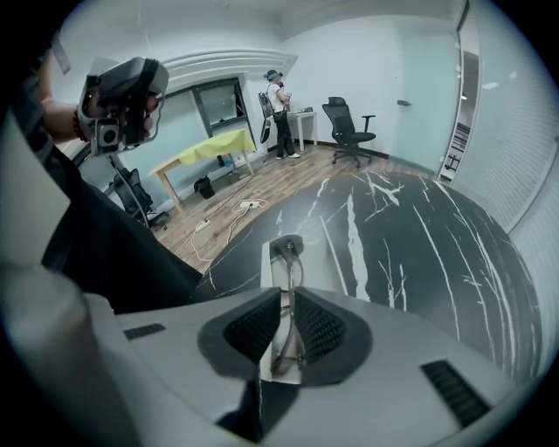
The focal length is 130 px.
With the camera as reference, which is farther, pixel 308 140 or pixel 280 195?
pixel 308 140

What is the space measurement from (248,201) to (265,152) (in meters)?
1.728

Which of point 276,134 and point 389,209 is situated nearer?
point 389,209

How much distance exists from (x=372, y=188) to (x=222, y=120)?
3179mm

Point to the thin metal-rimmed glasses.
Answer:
(288, 262)

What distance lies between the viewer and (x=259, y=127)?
2459 mm

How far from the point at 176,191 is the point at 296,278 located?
9.157 feet

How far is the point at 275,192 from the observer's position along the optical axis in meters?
1.618

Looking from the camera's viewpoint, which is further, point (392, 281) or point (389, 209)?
point (389, 209)

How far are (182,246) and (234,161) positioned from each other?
77.72 inches

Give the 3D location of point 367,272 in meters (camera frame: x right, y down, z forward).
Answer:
(0.109, 0.066, 0.146)

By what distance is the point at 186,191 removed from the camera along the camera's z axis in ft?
6.758

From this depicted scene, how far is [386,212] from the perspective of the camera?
0.206 metres

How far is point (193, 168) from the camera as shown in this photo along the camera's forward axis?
6.879 ft

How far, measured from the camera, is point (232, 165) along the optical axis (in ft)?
7.886

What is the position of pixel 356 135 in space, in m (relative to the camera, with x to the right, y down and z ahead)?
(1.092, -1.266, 1.589)

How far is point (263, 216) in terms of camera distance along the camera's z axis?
0.836 feet

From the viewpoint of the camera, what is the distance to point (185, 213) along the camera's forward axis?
5.453 ft
